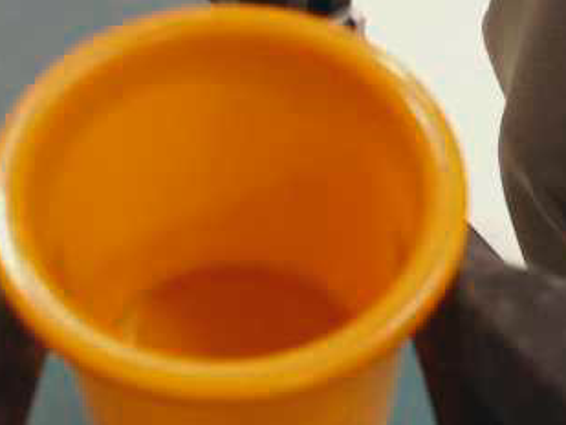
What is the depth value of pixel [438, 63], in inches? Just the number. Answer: 48.8
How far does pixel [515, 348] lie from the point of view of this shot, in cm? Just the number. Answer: 11.3
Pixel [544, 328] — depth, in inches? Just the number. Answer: 4.7
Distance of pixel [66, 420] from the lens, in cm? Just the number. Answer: 19.8
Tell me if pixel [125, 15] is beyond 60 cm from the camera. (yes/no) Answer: No
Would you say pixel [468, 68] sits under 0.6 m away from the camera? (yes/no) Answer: No
